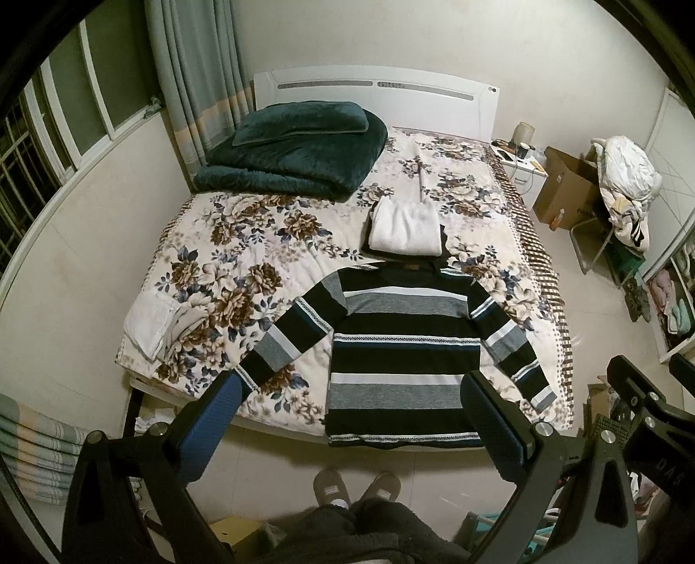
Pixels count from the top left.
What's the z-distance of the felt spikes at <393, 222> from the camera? The camera can't see the felt spikes from here.
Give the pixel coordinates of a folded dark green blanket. <296, 156>
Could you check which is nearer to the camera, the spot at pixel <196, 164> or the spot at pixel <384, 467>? Pretty sure it's the spot at pixel <384, 467>.
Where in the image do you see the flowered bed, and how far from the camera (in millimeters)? <261, 260>, 898 millimeters
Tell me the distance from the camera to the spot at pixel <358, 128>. Roughly 1130 millimeters from the viewpoint.
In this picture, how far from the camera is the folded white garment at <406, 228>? Looks like 874 millimeters.
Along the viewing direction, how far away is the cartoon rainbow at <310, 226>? The camera can't see the cartoon rainbow from here.
